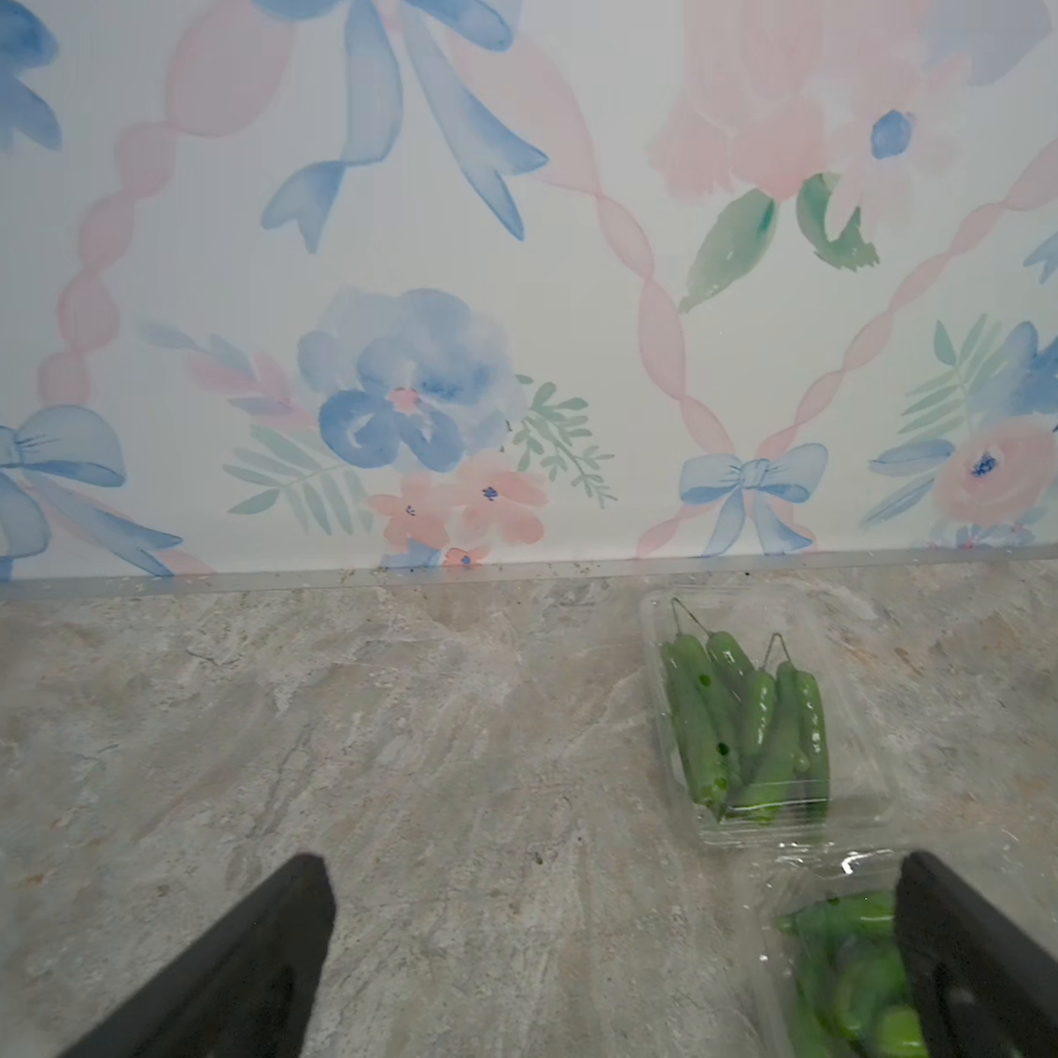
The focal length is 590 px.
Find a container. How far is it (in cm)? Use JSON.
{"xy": [760, 611], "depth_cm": 51.0}
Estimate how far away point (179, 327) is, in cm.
38.9
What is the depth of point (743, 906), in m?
0.340
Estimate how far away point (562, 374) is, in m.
0.457
